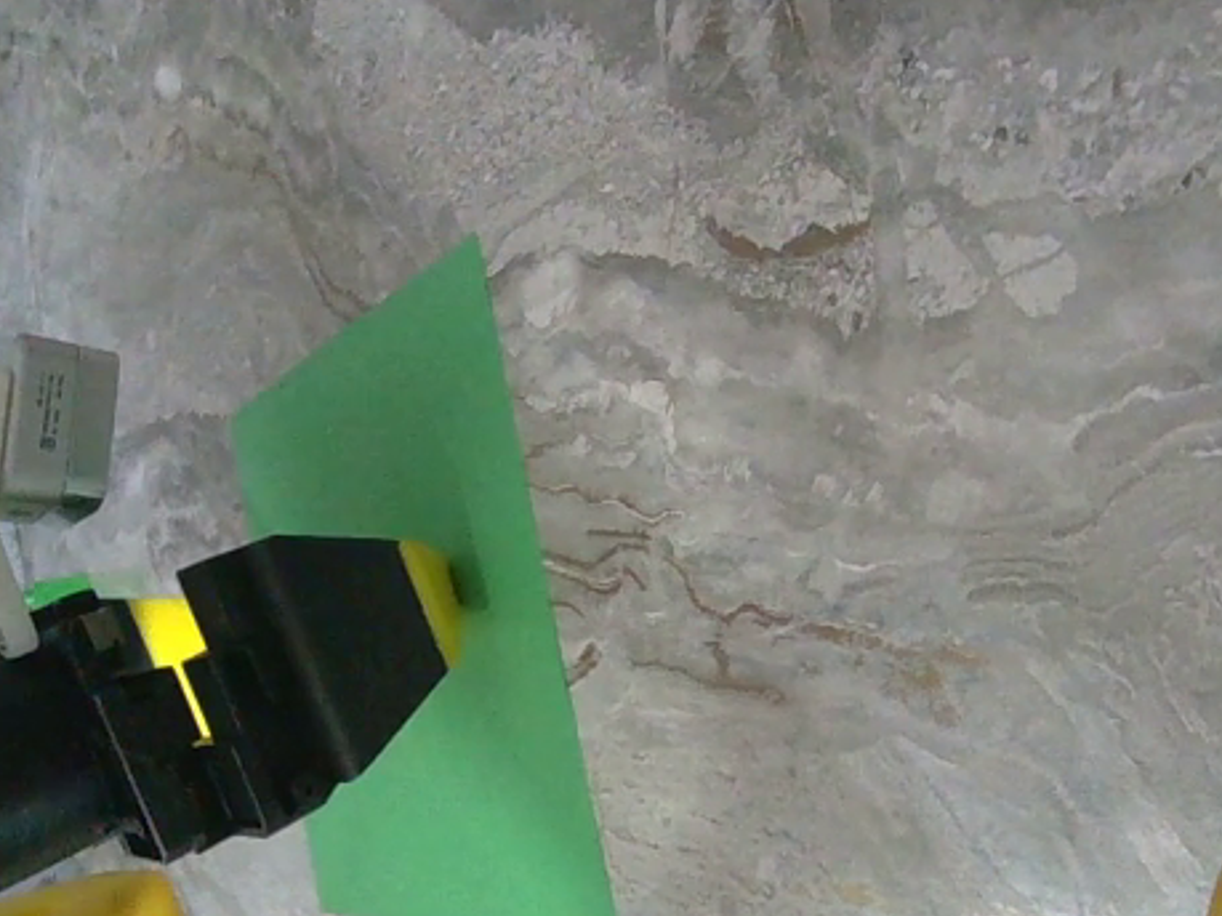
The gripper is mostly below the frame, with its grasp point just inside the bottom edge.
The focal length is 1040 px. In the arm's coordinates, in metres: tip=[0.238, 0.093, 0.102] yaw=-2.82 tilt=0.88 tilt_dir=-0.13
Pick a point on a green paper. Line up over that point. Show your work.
Green paper: pixel (461, 840)
Where the gripper would land: (1145, 709)
Error right in the picture: about -0.205 m
Error up in the picture: about -0.080 m
Picture right, in the arm's axes = (cos(yaw), sin(yaw)) = (cos(-2.82), sin(-2.82)) = (-0.949, -0.316)
Picture up, in the arm's axes = (-sin(yaw), cos(yaw)) = (0.316, -0.949)
Move = error right * picture right + error up * picture up = -0.205 * (-0.949, -0.316) + (-0.080) * (0.316, -0.949) = (0.169, 0.141) m
Target = tip + move = (0.238, 0.093) + (0.169, 0.141) = (0.407, 0.234) m
Distance to move = sqrt(0.169^2 + 0.141^2) = 0.220 m
Lined up to begin with (within 0.02 m)? 0.220 >= 0.02, so no
